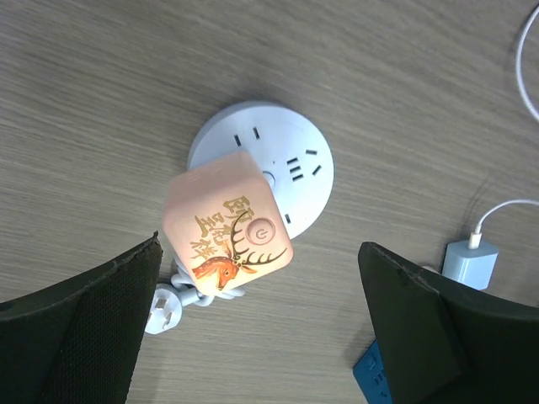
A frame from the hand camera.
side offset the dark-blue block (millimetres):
right by 107
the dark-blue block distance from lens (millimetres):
345
